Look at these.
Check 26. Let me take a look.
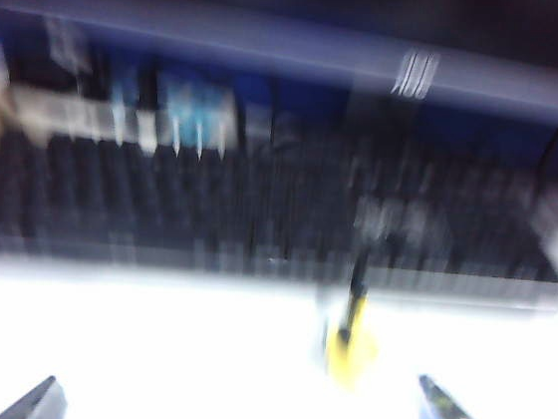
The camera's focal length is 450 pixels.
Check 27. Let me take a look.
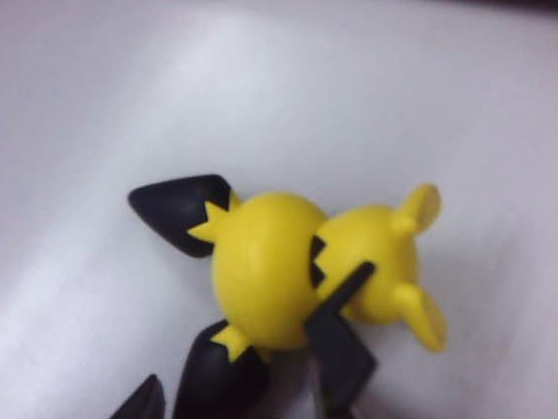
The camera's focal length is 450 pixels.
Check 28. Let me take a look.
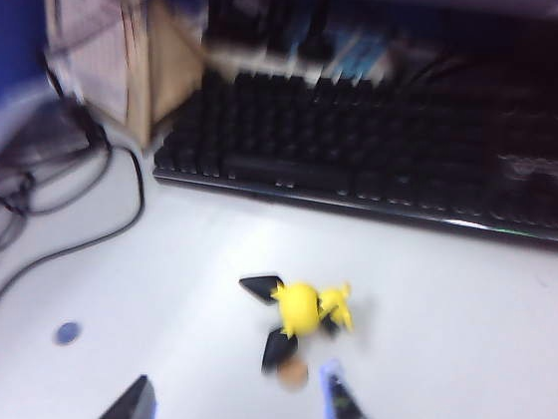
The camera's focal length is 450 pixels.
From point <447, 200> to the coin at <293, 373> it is 16cm.
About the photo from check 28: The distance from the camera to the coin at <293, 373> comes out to 30cm.
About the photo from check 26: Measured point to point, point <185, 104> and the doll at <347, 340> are 27cm apart.
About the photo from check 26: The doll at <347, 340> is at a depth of 26cm.
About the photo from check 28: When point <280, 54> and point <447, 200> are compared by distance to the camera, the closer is point <447, 200>.
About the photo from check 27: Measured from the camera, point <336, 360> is 7cm away.
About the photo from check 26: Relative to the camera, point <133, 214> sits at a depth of 31cm.
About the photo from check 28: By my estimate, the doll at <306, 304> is 30cm from the camera.
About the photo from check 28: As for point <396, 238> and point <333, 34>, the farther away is point <333, 34>.
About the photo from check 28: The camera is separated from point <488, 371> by 28cm.
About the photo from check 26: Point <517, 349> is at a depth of 30cm.
